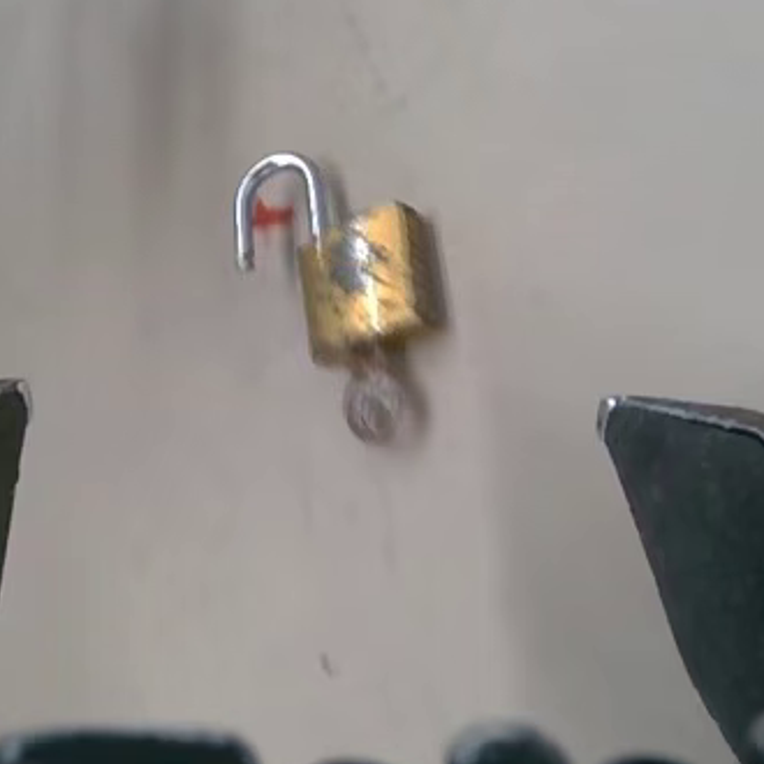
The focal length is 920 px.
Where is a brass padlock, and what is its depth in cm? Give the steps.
Pixel: (366, 267)
Edges: (305, 313), (427, 228)
Span in the image = √((427 - 305)² + (313 - 228)²) = 149 px
Physical span ≈ 2.6 cm
Depth = focal length × physical span / span in the image = 920 × 2.6 / 149 = 16.1 cm
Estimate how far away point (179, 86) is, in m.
0.217
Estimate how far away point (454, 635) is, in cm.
13.9
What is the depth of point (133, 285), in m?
0.218
